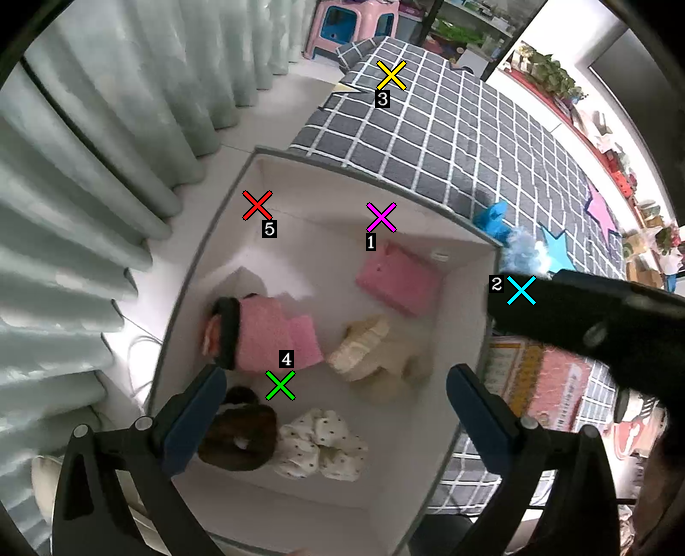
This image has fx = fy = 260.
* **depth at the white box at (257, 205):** 216 mm
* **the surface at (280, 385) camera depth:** 226 mm
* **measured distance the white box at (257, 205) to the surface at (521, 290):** 211 mm
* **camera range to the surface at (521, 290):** 62 mm
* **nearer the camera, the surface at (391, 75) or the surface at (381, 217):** the surface at (381, 217)
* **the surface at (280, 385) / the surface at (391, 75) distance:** 473 mm
